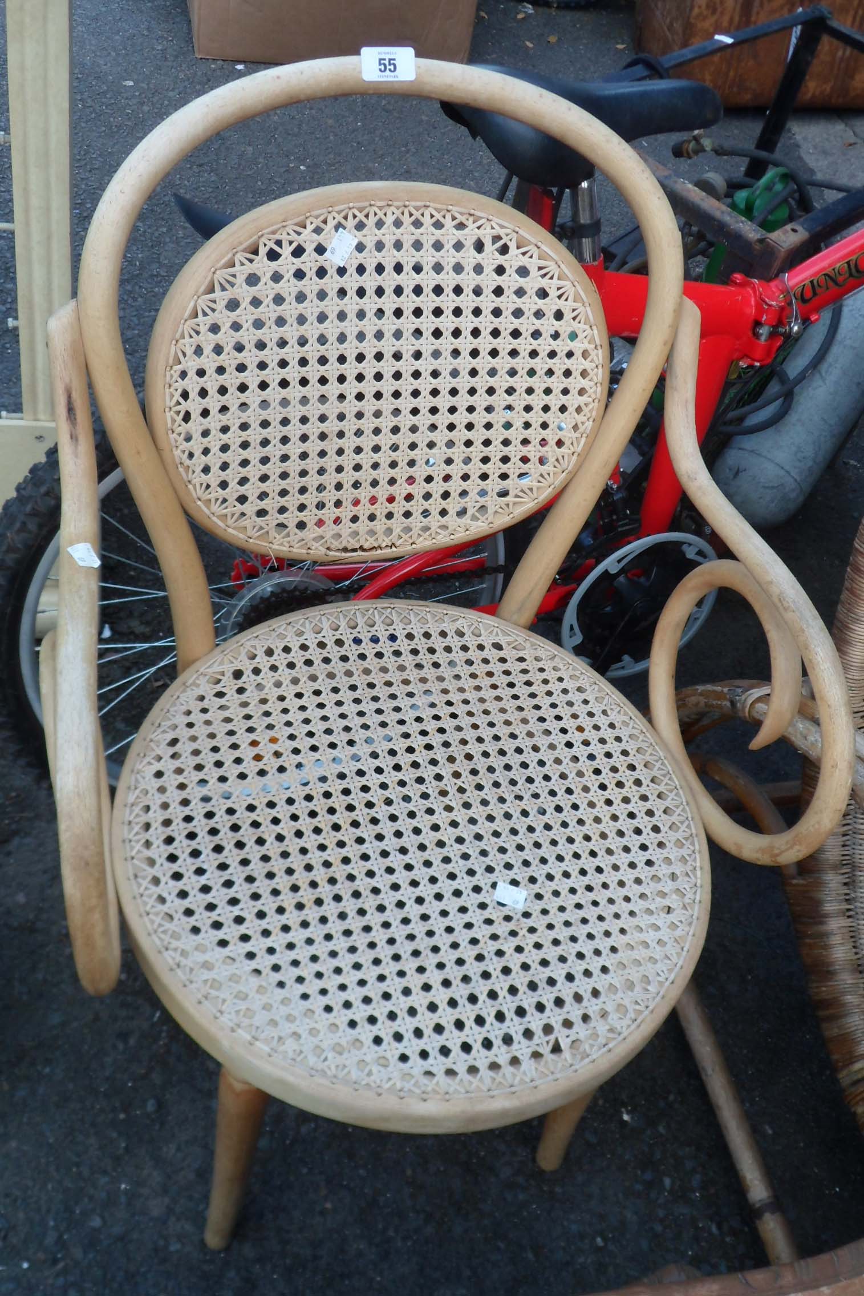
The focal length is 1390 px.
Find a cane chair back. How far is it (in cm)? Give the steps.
Position in the image: (437, 297)
Edges: (100, 406), (675, 297)
Apparent size = √((675 - 100)² + (406 - 297)²) = 585 px
True size ≈ 42.9 cm
Depth = focal length · true size / apparent size = 1390 · 42.9 / 585 = 101.9 cm
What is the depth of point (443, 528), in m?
1.112
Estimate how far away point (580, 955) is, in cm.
91.9
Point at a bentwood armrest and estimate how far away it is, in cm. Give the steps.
Position in the image: (77, 675)
Edges: (66, 307), (92, 992)
Apparent size = √((92 - 66)² + (992 - 307)²) = 685 px
True size ≈ 41.5 cm
Depth = focal length · true size / apparent size = 1390 · 41.5 / 685 = 84.2 cm
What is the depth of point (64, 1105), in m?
1.167
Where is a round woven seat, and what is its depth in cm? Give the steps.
Position in the image: (404, 861)
Edges: (125, 778), (694, 954)
Apparent size = √((694 - 125)² + (954 - 778)²) = 596 px
True size ≈ 40.4 cm
Depth = focal length · true size / apparent size = 1390 · 40.4 / 596 = 94.2 cm
